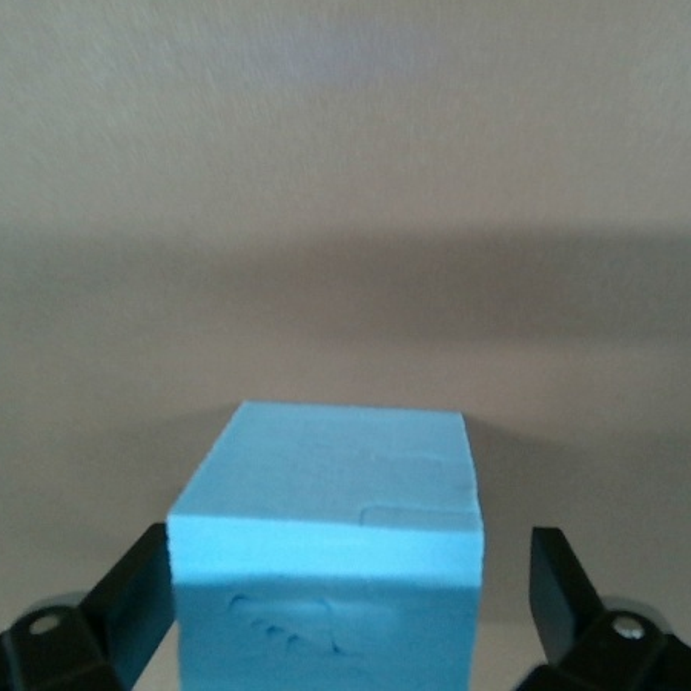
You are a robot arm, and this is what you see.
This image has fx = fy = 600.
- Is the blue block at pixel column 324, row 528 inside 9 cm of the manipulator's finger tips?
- yes
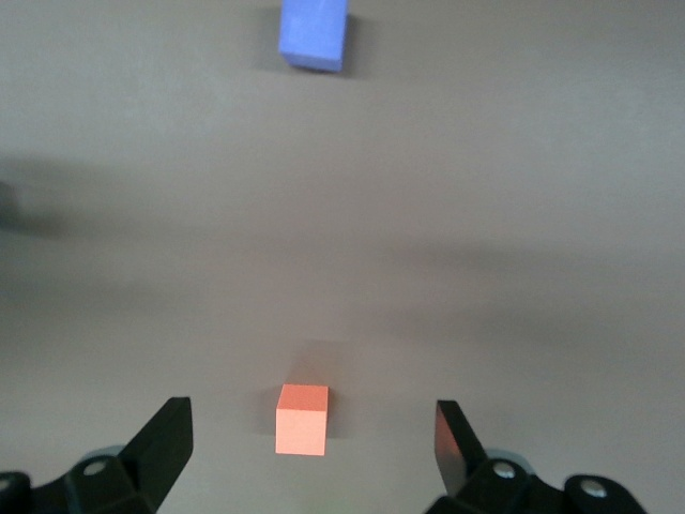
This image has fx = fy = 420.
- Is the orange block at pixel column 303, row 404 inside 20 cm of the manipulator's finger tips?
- no
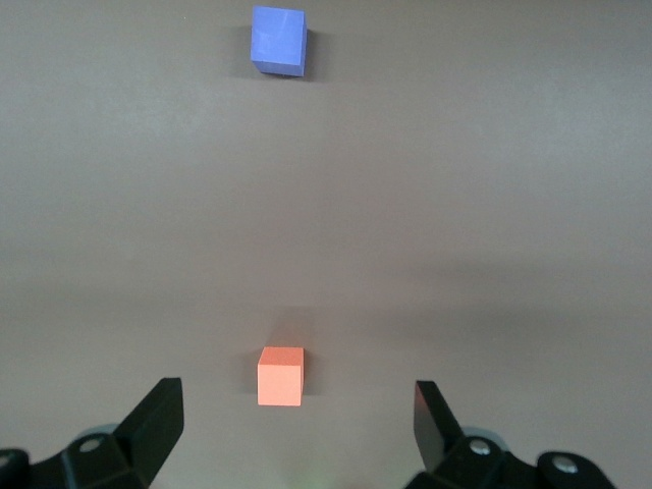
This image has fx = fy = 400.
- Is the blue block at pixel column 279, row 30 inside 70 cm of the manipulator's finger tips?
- yes
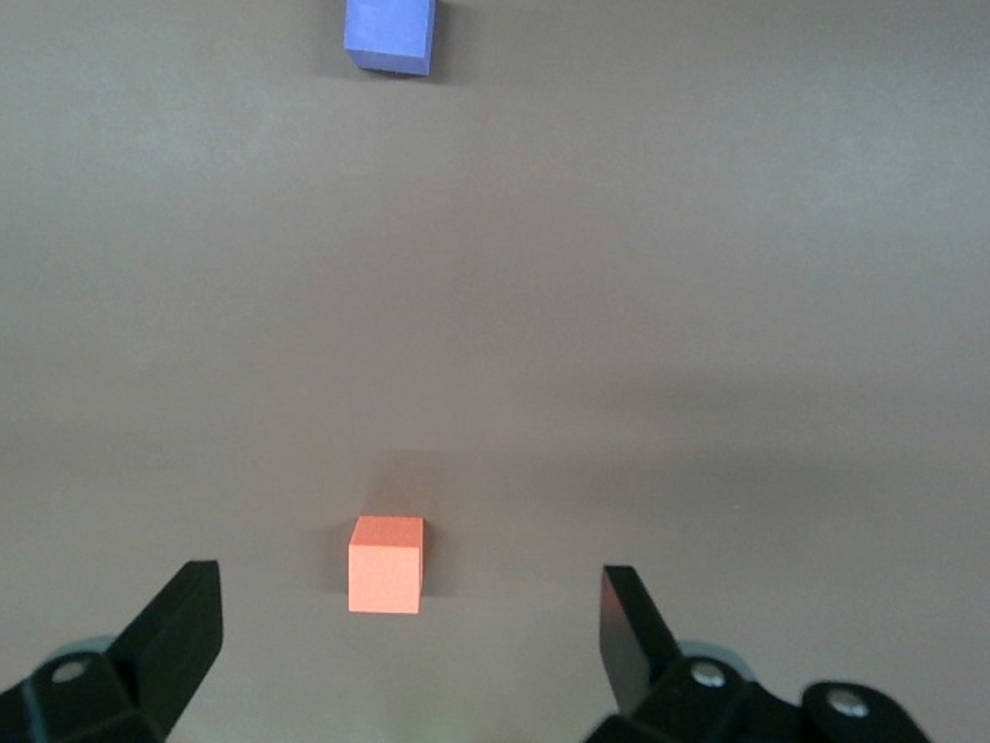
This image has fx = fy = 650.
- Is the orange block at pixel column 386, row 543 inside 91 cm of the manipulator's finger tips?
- yes
